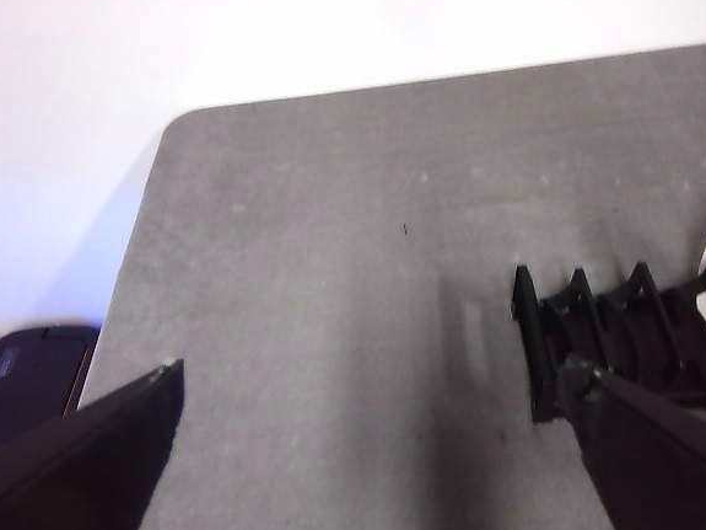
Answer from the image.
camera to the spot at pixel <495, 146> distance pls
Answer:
About 71.7 cm.
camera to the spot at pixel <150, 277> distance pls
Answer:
About 67.7 cm.
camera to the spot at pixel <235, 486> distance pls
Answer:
About 50.8 cm.
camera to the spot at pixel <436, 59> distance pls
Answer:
About 80.5 cm.
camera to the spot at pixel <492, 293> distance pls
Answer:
About 58.5 cm.
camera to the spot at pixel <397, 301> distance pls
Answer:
About 59.9 cm.
